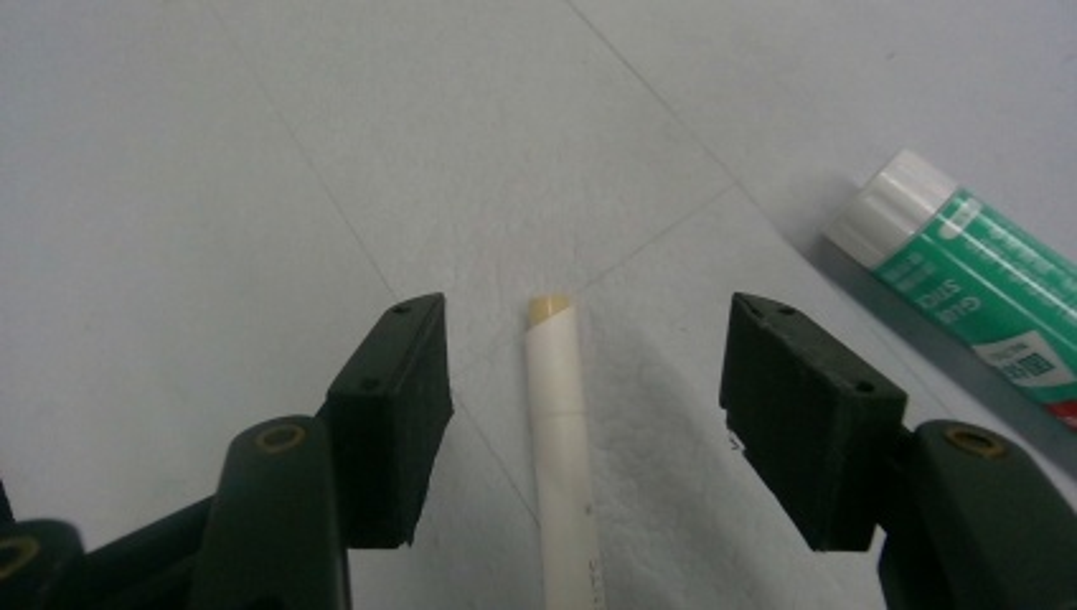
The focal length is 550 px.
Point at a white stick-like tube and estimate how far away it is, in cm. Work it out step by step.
Pixel: (560, 453)
Endpoints: (534, 456), (587, 452)
Size in the image = √((587 - 534)² + (456 - 452)²) = 53 px
Real size ≈ 1.2 cm
Depth = focal length · real size / size in the image = 550 · 1.2 / 53 = 12.5 cm
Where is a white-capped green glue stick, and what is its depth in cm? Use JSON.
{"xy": [989, 283], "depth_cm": 11.2}
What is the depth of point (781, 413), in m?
0.082
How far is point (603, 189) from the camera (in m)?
0.150
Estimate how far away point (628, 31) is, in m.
0.164
